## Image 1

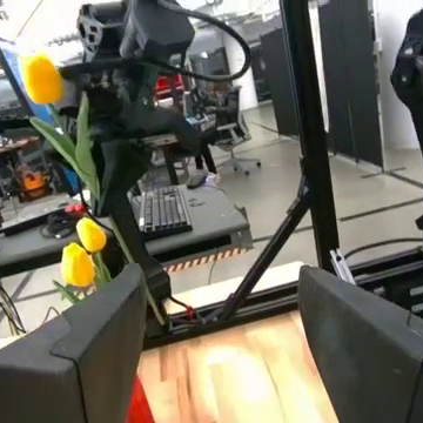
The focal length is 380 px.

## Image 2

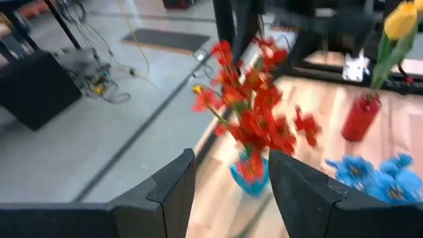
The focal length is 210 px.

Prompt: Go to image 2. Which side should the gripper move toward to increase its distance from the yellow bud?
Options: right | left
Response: left

